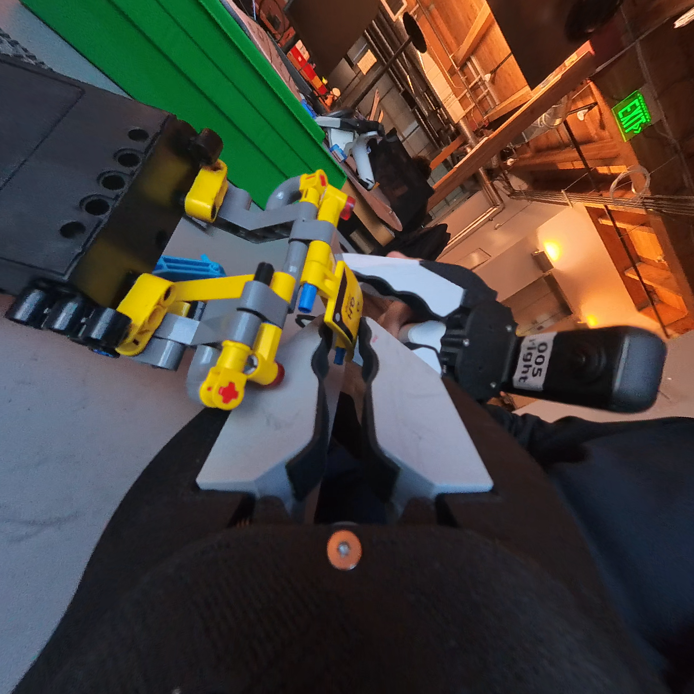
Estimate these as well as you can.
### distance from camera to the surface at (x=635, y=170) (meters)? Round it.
Around 3.09m.

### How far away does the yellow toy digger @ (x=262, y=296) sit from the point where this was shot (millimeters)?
Around 78mm.

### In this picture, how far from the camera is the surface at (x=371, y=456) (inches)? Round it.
Around 3in.

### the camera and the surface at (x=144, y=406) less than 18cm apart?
Yes.

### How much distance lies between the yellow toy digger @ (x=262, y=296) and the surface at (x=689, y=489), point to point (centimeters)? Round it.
Around 31cm.

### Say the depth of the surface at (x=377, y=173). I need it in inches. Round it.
Around 65in.

